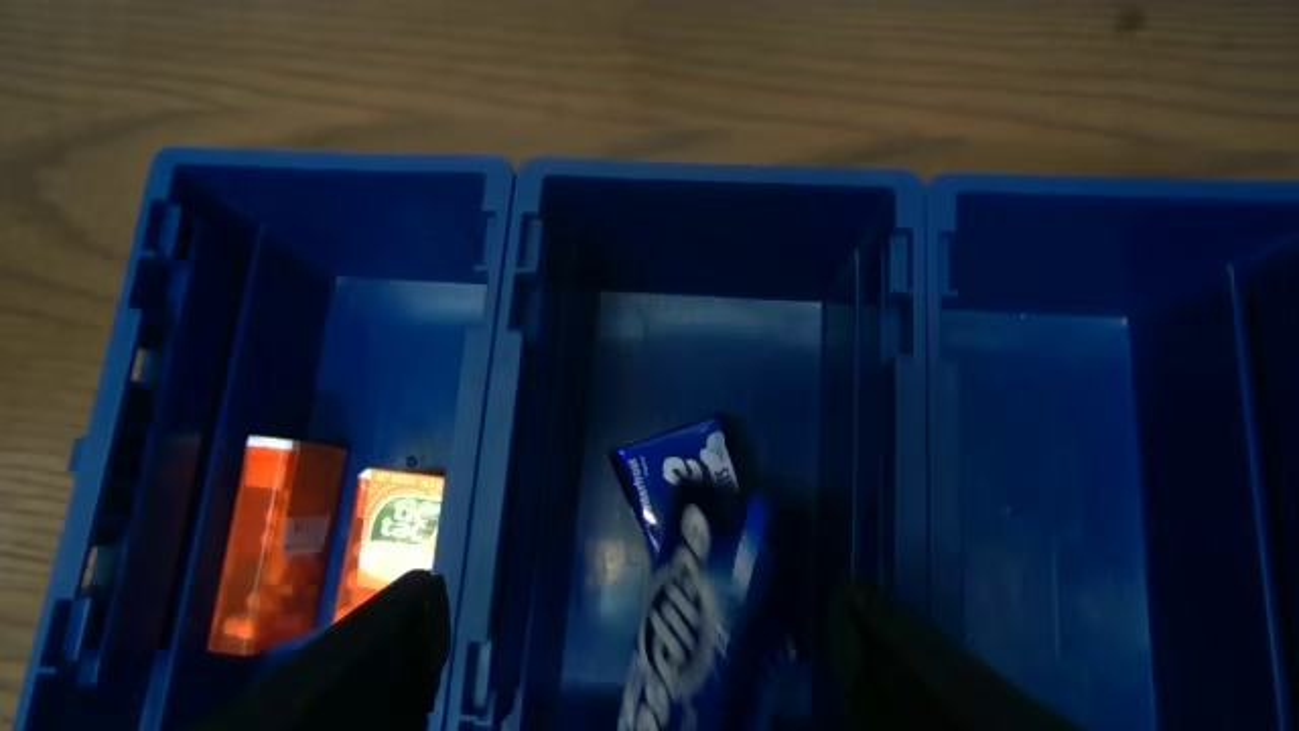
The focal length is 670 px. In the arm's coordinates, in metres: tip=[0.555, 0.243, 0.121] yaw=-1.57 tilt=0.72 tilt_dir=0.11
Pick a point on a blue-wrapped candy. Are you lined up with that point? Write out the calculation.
Blue-wrapped candy: at (680, 539)
Where the gripper would land if it went straight down: (675, 551)
Error right in the picture: about 0.001 m
Error up in the picture: about 0.004 m
Picture right, in the arm's axes = (cos(yaw), sin(yaw)) = (cos(-1.57), sin(-1.57)) = (0.001, -1.000)
Picture up, in the arm's axes = (-sin(yaw), cos(yaw)) = (1.000, 0.001)
Move = error right * picture right + error up * picture up = 0.001 * (0.001, -1.000) + 0.004 * (1.000, 0.001) = (0.004, -0.001) m
New position = tip + move = (0.555, 0.243) + (0.004, -0.001) = (0.559, 0.242) m
Distance to move = sqrt(0.004^2 + (-0.001)^2) = 0.004 m
Lined up (within 0.02 m)? 0.004 < 0.02, so yes
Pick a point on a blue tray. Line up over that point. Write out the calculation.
Blue tray: at (325, 167)
Where the gripper would land if it went straight down: (675, 551)
Error right in the picture: about -0.093 m
Error up in the picture: about 0.097 m
Picture right, in the arm's axes = (cos(yaw), sin(yaw)) = (cos(-1.57), sin(-1.57)) = (0.001, -1.000)
Picture up, in the arm's axes = (-sin(yaw), cos(yaw)) = (1.000, 0.001)
Move = error right * picture right + error up * picture up = -0.093 * (0.001, -1.000) + 0.097 * (1.000, 0.001) = (0.097, 0.093) m
New position = tip + move = (0.555, 0.243) + (0.097, 0.093) = (0.652, 0.336) m
Distance to move = sqrt(0.097^2 + 0.093^2) = 0.134 m
Lined up already (within 0.02 m)? 0.134 >= 0.02, so no
